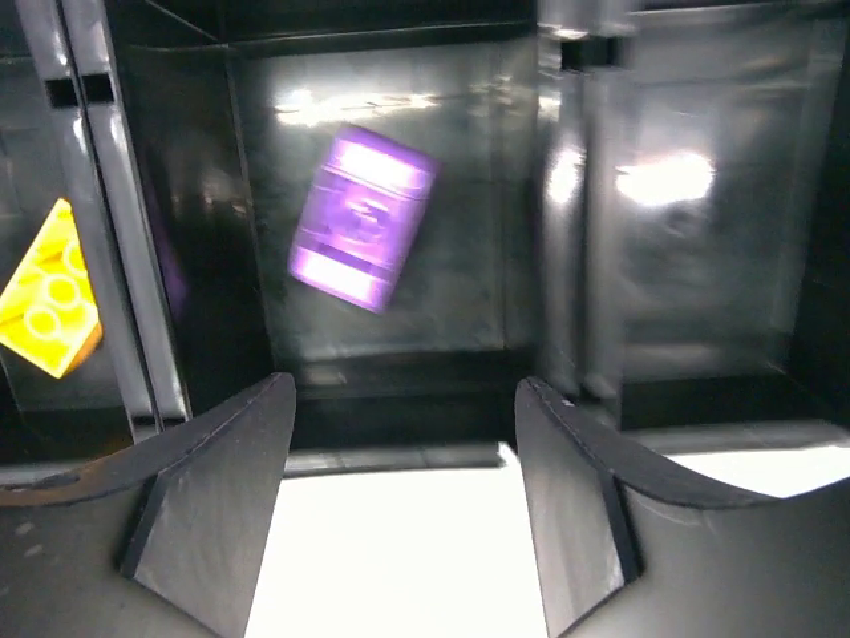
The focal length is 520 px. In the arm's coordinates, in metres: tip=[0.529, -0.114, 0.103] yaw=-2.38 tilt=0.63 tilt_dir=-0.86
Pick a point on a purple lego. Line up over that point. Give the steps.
Purple lego: at (373, 182)
Spot straight below the gripper: (400, 324)
Error right in the picture ≈ -0.009 m
Error up in the picture ≈ 0.057 m
Picture right, in the arm's axes = (cos(yaw), sin(yaw)) = (cos(-2.38), sin(-2.38)) = (-0.724, -0.690)
Picture up, in the arm's axes = (-sin(yaw), cos(yaw)) = (0.690, -0.724)
Move = error right * picture right + error up * picture up = -0.009 * (-0.724, -0.690) + 0.057 * (0.690, -0.724) = (0.046, -0.035) m
New position = tip + move = (0.529, -0.114) + (0.046, -0.035) = (0.575, -0.149) m
Length of the move = sqrt(0.046^2 + (-0.035)^2) = 0.058 m
Lined up before the move (within 0.02 m)? 0.058 >= 0.02, so no
